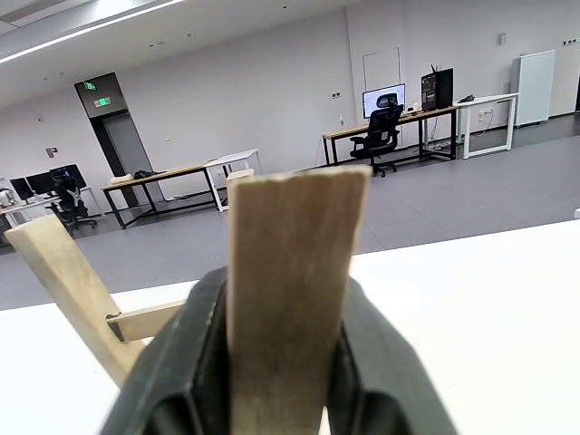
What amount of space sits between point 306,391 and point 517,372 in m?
0.252

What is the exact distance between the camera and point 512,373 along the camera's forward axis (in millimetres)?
222

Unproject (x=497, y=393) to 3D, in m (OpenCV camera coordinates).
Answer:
(0.164, 0.120, 0.212)

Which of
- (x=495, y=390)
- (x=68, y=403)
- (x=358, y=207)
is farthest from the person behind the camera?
(x=68, y=403)

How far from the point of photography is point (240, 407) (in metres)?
0.066

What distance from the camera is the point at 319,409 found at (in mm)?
68

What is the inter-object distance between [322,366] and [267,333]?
16mm

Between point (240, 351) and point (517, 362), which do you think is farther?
point (517, 362)

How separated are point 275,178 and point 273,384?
4.7cm

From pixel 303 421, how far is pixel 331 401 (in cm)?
1.0

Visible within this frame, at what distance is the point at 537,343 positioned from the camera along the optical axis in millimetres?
241

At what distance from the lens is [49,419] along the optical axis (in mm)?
286

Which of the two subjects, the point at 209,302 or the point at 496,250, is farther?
the point at 496,250

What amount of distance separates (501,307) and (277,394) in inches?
12.37

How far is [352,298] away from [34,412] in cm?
41.3

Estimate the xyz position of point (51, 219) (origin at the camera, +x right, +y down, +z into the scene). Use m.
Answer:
(-0.158, -0.013, 0.184)

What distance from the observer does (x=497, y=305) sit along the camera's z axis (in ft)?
0.941

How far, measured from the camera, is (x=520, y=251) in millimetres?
354

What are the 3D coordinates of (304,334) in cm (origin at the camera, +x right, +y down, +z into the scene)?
(0.4, 2.1, 6.1)

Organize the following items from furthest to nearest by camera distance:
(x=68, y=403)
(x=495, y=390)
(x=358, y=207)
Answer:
(x=68, y=403) > (x=495, y=390) > (x=358, y=207)

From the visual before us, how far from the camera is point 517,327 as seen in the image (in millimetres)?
260

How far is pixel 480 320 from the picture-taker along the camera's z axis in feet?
0.901

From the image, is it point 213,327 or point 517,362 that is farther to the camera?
point 517,362
